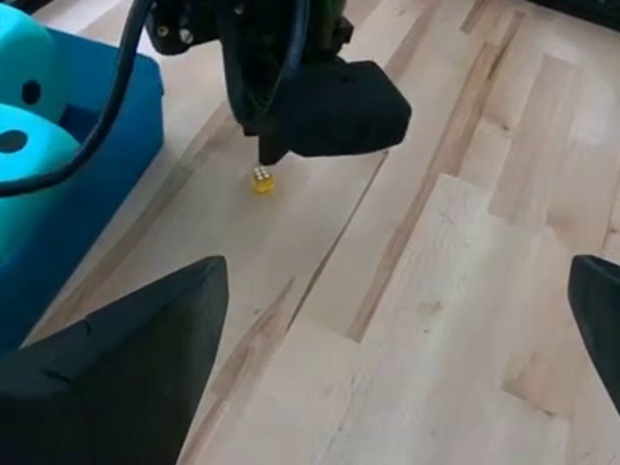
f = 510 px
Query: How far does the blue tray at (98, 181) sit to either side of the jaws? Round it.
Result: 17 cm to the left.
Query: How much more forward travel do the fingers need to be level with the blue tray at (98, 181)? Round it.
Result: About 20 cm.
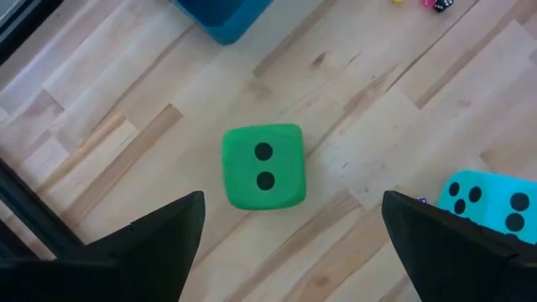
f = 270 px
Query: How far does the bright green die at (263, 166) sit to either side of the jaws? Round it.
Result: 2 cm to the left.
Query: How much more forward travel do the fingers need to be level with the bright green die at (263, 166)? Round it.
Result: About 14 cm.
